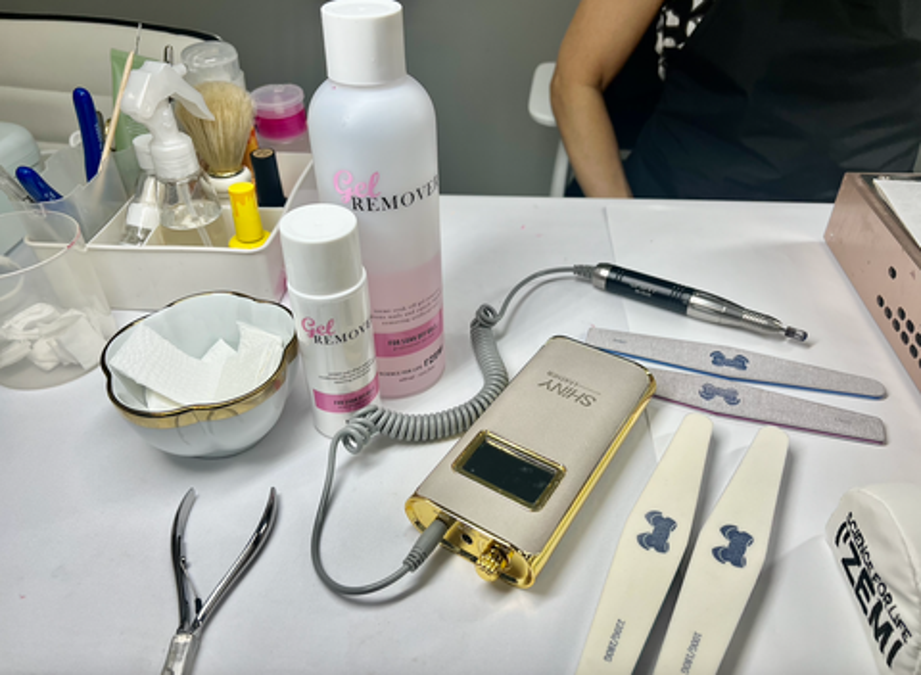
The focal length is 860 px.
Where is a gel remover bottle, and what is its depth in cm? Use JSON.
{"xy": [330, 311], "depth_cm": 43.8}
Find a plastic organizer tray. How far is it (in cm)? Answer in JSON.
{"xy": [194, 261], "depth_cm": 55.3}
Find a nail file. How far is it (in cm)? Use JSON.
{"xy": [733, 363], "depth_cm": 54.1}
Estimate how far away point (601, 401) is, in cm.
47.6
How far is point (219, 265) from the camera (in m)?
0.553
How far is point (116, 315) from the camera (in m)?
0.588
